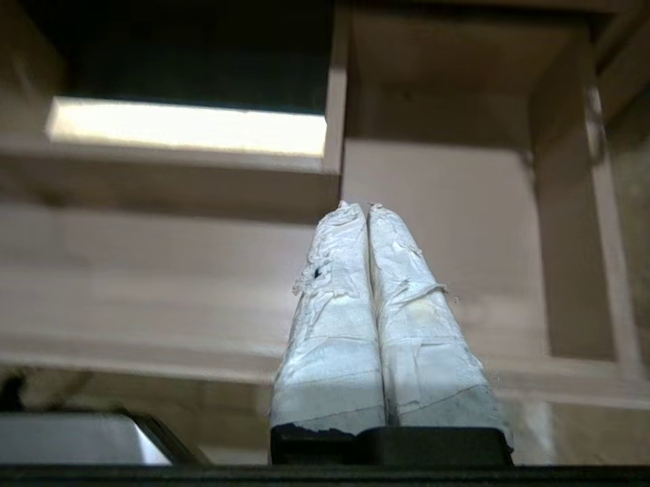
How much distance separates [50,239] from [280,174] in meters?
0.299

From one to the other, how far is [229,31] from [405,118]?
30.6cm

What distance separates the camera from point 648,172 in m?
0.503

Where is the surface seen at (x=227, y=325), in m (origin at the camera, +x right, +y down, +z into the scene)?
(-0.106, 0.089, 0.478)

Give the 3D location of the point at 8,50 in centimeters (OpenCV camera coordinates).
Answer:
(-36.5, -22.3, 50.3)

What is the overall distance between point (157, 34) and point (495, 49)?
0.480 meters

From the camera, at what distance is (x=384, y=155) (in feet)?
1.794

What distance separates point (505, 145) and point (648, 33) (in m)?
0.175

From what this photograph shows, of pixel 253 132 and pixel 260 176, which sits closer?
pixel 260 176

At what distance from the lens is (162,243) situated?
0.508 metres

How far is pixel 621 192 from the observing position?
0.547 meters

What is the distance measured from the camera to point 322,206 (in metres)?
0.486

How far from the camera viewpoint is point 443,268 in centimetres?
49.8

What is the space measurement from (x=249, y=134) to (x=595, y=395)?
48.1cm

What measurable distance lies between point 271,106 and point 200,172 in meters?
0.218

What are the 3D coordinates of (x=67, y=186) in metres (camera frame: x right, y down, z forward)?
(-0.287, -0.064, 0.487)

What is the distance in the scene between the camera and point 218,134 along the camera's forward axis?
0.592m

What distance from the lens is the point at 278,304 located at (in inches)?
19.08

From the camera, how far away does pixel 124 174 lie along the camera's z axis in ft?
1.467
